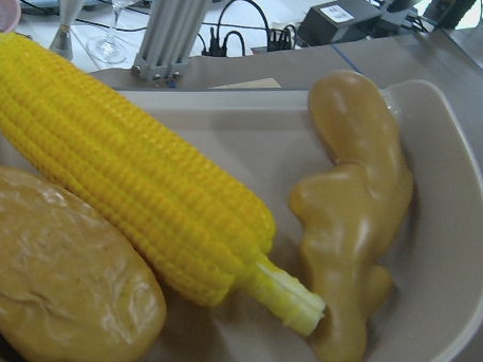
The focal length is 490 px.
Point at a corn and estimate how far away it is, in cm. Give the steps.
Location: (203, 229)
Edges: (102, 214), (174, 132)
Size in the image = sqrt((174 - 102)^2 + (214 - 132)^2) = 109 px
Actual size ≈ 4.3 cm
Depth = focal length * actual size / size in the image = 490 * 4.3 / 109 = 19.3 cm
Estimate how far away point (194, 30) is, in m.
0.605
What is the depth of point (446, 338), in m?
0.175
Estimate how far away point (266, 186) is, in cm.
24.6
